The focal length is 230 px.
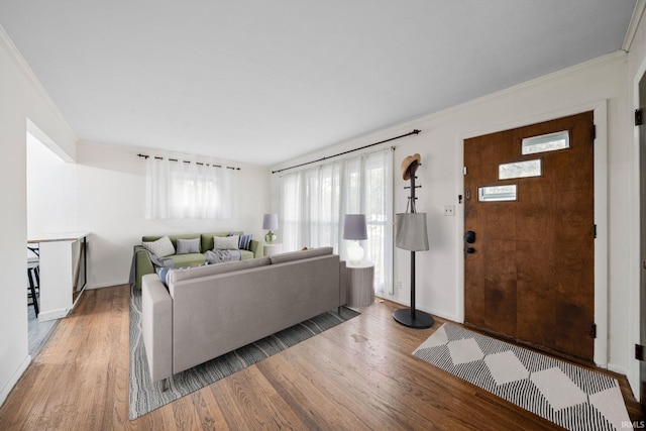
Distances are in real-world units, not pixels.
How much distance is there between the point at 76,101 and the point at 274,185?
355 cm

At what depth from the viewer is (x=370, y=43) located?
1.62 m

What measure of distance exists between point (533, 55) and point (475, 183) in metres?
1.13

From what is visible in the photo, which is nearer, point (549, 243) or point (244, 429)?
point (244, 429)

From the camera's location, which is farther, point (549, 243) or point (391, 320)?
point (391, 320)

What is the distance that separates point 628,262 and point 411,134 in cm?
219

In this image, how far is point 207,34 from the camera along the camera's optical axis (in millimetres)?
1534

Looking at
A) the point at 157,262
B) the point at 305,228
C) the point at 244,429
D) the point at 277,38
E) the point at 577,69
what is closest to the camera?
the point at 244,429

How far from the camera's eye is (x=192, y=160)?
15.2 feet

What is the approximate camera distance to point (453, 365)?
188 centimetres

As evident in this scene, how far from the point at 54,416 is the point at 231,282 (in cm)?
121

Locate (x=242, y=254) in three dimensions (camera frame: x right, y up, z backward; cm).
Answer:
(-159, -78, -458)

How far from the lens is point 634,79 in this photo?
1.58 m

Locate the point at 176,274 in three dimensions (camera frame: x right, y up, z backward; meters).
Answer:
(-1.10, -0.44, -1.73)

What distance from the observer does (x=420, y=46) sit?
1649 mm

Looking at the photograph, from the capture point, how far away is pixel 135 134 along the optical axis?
3.47 meters

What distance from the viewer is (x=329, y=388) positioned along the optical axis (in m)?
1.65

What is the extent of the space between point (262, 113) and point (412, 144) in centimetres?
192

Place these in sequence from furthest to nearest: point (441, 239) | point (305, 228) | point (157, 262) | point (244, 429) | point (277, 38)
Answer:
point (305, 228) > point (157, 262) > point (441, 239) > point (277, 38) > point (244, 429)

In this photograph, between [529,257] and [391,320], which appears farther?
[391,320]

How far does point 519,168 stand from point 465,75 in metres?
1.01

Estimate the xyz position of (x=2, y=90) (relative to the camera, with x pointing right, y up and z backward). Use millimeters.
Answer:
(-2163, 845, -1563)

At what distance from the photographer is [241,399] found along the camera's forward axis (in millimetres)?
1545
